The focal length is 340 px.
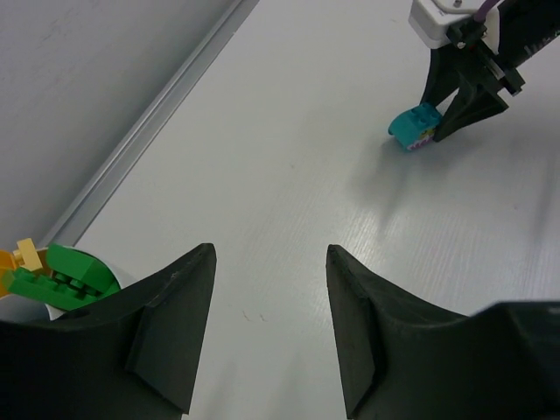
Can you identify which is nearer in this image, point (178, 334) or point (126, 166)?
point (178, 334)

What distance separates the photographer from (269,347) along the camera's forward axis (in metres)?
0.326

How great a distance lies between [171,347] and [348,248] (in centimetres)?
28.4

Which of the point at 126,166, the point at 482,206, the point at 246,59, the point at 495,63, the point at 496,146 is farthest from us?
the point at 246,59

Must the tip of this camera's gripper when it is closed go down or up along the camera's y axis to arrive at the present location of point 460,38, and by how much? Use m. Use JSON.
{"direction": "up", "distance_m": 0.151}

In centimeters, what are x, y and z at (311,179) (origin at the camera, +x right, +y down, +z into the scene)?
(3.3, -4.0, 39.8)

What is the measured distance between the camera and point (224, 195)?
1.300 ft

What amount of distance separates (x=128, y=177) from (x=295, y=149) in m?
0.207

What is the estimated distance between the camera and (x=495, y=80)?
1.010ft

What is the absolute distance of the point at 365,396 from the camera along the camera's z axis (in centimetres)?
7.9

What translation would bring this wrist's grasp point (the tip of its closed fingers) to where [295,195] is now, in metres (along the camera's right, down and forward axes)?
(0.020, -0.038, 0.241)

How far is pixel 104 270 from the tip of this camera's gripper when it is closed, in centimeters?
18.2

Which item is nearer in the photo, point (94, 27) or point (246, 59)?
point (94, 27)

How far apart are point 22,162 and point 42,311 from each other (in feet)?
0.539

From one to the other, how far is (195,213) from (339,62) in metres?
0.287

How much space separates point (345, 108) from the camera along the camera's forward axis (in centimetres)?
43.6

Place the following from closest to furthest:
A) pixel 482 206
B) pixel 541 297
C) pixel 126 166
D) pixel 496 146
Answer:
pixel 541 297 → pixel 482 206 → pixel 496 146 → pixel 126 166

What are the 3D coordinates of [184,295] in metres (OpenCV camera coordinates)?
(-0.031, 0.025, 0.107)

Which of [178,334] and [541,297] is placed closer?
[178,334]

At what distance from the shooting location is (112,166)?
17.79 inches

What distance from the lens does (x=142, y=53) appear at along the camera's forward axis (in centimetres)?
46.1

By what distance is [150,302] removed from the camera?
0.086 m

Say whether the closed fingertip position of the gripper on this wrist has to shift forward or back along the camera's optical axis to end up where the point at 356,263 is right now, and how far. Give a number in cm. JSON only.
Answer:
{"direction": "back", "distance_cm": 3.2}

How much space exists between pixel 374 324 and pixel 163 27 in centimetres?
52.9

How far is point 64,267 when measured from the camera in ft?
0.843

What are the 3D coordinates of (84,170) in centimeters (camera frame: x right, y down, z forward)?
(-26.1, -5.9, 44.7)

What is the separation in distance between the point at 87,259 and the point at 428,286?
308 mm
